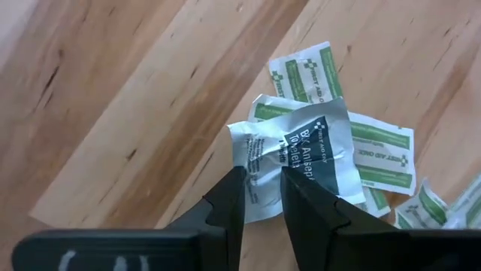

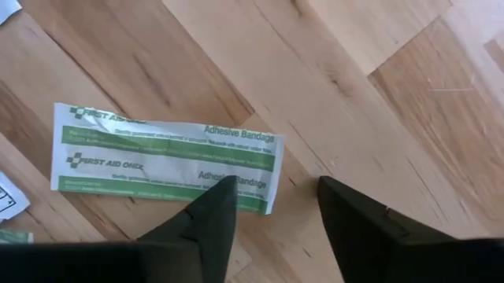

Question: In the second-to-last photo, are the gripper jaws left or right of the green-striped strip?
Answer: left

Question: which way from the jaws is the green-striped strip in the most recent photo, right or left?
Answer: left

